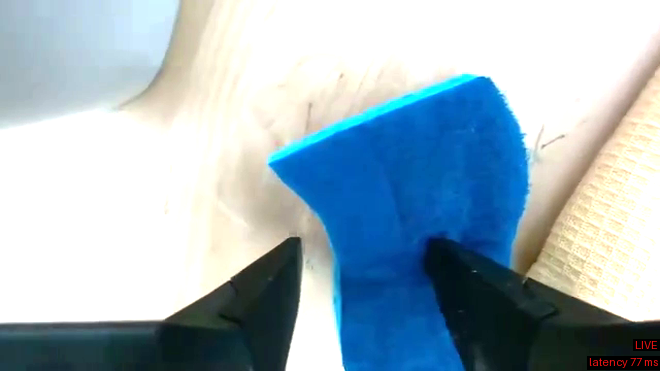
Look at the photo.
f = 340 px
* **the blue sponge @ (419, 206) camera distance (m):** 0.104
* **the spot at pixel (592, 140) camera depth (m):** 0.111
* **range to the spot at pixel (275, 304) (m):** 0.074
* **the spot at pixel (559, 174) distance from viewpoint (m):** 0.114
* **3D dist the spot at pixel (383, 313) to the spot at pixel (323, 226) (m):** 0.038
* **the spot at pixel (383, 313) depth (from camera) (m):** 0.114
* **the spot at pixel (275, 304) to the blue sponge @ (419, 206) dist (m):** 0.053
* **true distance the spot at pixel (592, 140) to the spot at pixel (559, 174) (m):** 0.015
